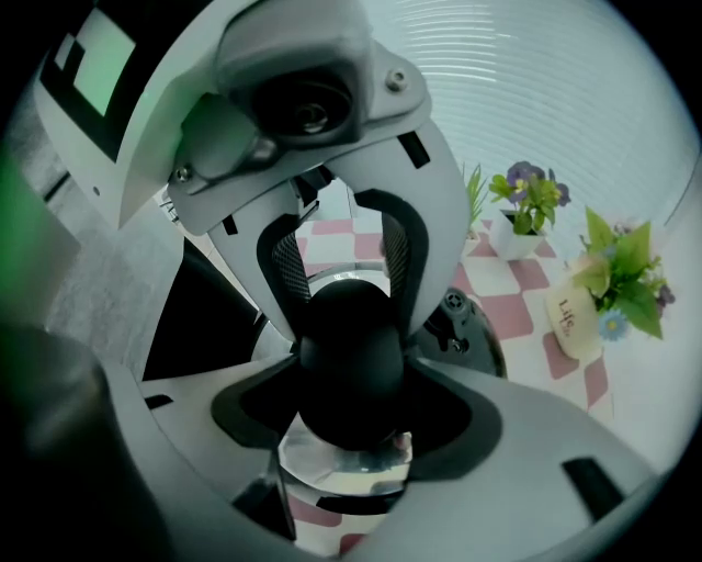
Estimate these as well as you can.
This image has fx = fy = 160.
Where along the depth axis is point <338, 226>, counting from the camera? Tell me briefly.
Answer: 321 mm or so.
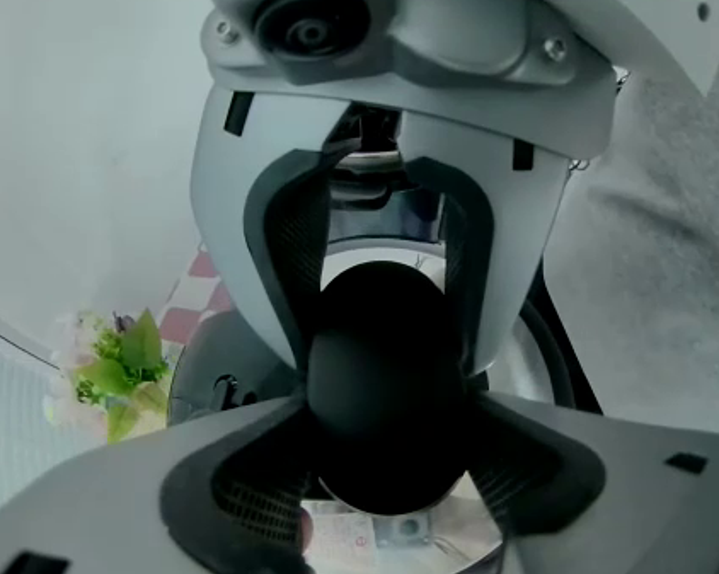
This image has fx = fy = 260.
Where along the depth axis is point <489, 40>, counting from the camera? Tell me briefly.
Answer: 37 mm or so.
